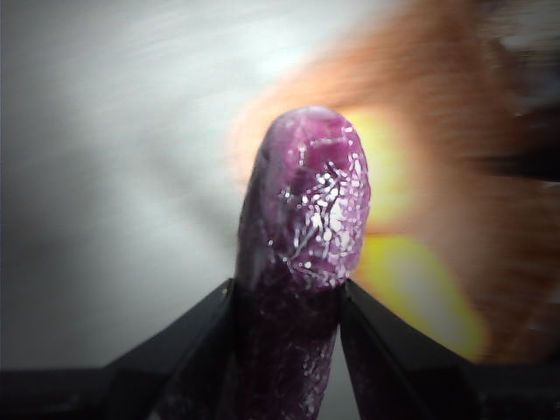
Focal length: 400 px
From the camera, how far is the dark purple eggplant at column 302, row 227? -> 4.4 inches
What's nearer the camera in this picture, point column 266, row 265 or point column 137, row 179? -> Point column 266, row 265
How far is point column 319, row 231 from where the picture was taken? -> 4.4 inches
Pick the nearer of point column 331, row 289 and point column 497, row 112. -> Point column 331, row 289
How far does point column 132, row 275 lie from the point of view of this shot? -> 12.5 inches
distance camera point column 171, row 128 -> 14.5 inches
